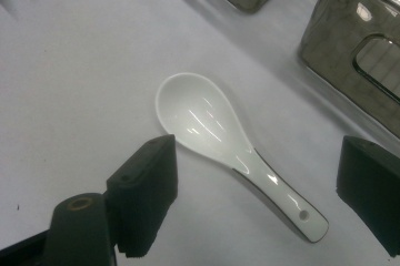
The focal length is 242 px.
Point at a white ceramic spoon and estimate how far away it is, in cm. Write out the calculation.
Position in the image: (222, 137)
Edges: (164, 81), (321, 238)
Span in the image = √((321 - 164)² + (238 - 81)²) = 222 px
Actual span ≈ 13.6 cm
Distance from the camera = focal length · actual span / span in the image = 242 · 13.6 / 222 = 14.8 cm
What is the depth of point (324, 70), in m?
0.162
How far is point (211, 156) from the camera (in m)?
0.149
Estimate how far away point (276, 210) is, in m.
0.154
